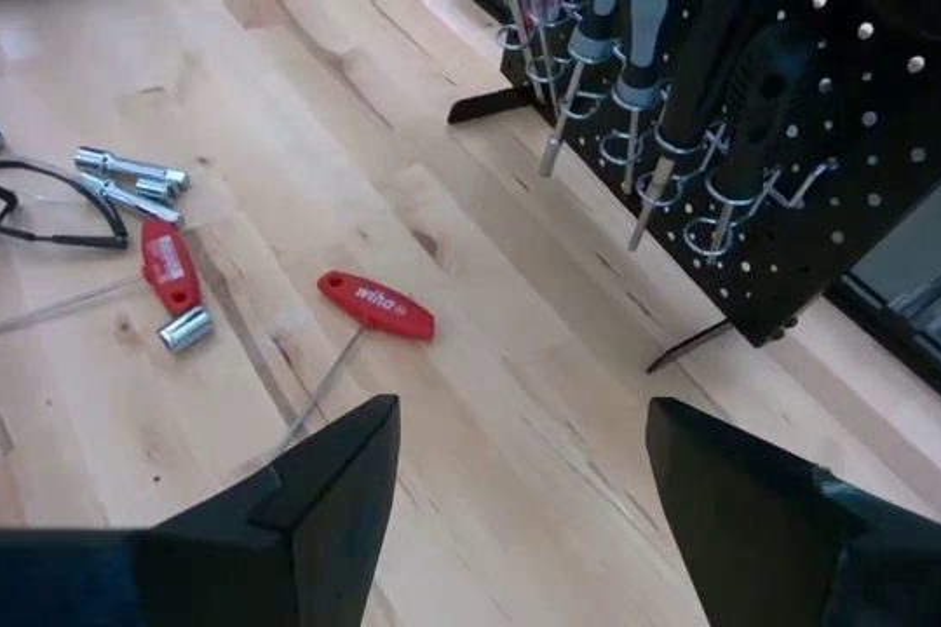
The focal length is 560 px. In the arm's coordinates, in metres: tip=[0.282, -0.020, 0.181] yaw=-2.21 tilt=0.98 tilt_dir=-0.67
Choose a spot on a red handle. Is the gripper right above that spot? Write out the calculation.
Red handle: at (372, 303)
Going straight down, the gripper lands at: (475, 588)
Error right in the image ≈ -0.062 m
Error up in the image ≈ 0.149 m
Image right, in the arm's axes = (cos(yaw), sin(yaw)) = (cos(-2.21), sin(-2.21)) = (-0.597, -0.803)
Image up, in the arm's axes = (-sin(yaw), cos(yaw)) = (0.803, -0.597)
Move = error right × image right + error up × image up = -0.062 × (-0.597, -0.803) + 0.149 × (0.803, -0.597) = (0.157, -0.039) m
New position = tip + move = (0.282, -0.020) + (0.157, -0.039) = (0.439, -0.059) m
Length of the move = √(0.157² + (-0.039)²) = 0.162 m
Lined up (within 0.02 m)? 0.162 ≥ 0.02, so no
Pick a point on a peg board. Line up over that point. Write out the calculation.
Peg board: at (910, 98)
Going straight down, the gripper lands at: (475, 588)
Error right in the image ≈ 0.174 m
Error up in the image ≈ 0.160 m
Image right, in the arm's axes = (cos(yaw), sin(yaw)) = (cos(-2.21), sin(-2.21)) = (-0.597, -0.803)
Image up, in the arm's axes = (-sin(yaw), cos(yaw)) = (0.803, -0.597)
Move = error right × image right + error up × image up = 0.174 × (-0.597, -0.803) + 0.160 × (0.803, -0.597) = (0.025, -0.235) m
New position = tip + move = (0.282, -0.020) + (0.025, -0.235) = (0.307, -0.255) m
Length of the move = √(0.025² + (-0.235)²) = 0.236 m
Lined up before moving (within 0.02 m)? 0.236 ≥ 0.02, so no
